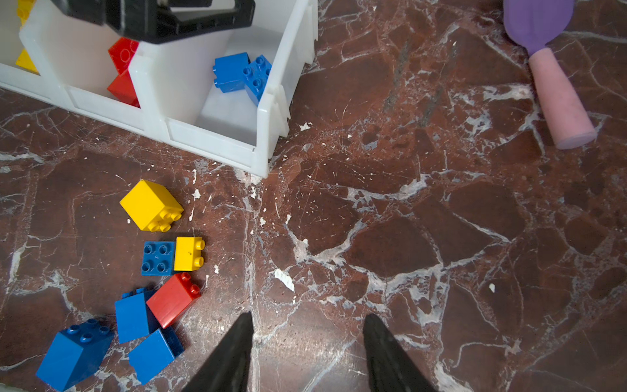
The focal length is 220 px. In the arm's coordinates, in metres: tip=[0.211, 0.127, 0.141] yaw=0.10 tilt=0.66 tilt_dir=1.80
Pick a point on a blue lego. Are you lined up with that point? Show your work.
Blue lego: pixel (77, 351)
Spot straight below the gripper: (320, 276)
Gap right in the image ≈ -0.223 m
Gap up in the image ≈ -0.063 m
Image right, in the arm's axes = (cos(yaw), sin(yaw)) = (cos(0.10), sin(0.10)) = (0.995, 0.100)
Image up, in the arm's axes = (-sin(yaw), cos(yaw)) = (-0.100, 0.995)
Move = gap right × image right + gap up × image up = -0.223 × (0.995, 0.100) + (-0.063) × (-0.100, 0.995) = (-0.216, -0.085) m
Goal = tip + move = (0.211, 0.127) + (-0.216, -0.085) = (-0.005, 0.042) m
Distance to move = √((-0.216)² + (-0.085)²) = 0.232 m
Lined up (within 0.02 m)? 0.232 ≥ 0.02, so no
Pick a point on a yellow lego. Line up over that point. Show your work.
Yellow lego: pixel (153, 208)
Spot straight below the gripper: (320, 276)
Gap right in the image ≈ -0.165 m
Gap up in the image ≈ 0.062 m
Image right, in the arm's axes = (cos(yaw), sin(yaw)) = (cos(0.10), sin(0.10)) = (0.995, 0.100)
Image up, in the arm's axes = (-sin(yaw), cos(yaw)) = (-0.100, 0.995)
Move = gap right × image right + gap up × image up = -0.165 × (0.995, 0.100) + 0.062 × (-0.100, 0.995) = (-0.170, 0.045) m
Goal = tip + move = (0.211, 0.127) + (-0.170, 0.045) = (0.041, 0.172) m
Distance to move = √((-0.170)² + 0.045²) = 0.176 m
Already lined up (within 0.02 m)? 0.176 ≥ 0.02, so no
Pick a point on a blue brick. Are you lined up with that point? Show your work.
Blue brick: pixel (138, 323)
Spot straight below the gripper: (320, 276)
Gap right in the image ≈ -0.180 m
Gap up in the image ≈ -0.043 m
Image right, in the arm's axes = (cos(yaw), sin(yaw)) = (cos(0.10), sin(0.10)) = (0.995, 0.100)
Image up, in the arm's axes = (-sin(yaw), cos(yaw)) = (-0.100, 0.995)
Move = gap right × image right + gap up × image up = -0.180 × (0.995, 0.100) + (-0.043) × (-0.100, 0.995) = (-0.175, -0.061) m
Goal = tip + move = (0.211, 0.127) + (-0.175, -0.061) = (0.036, 0.066) m
Distance to move = √((-0.175)² + (-0.061)²) = 0.185 m
Lined up (within 0.02 m)? 0.185 ≥ 0.02, so no
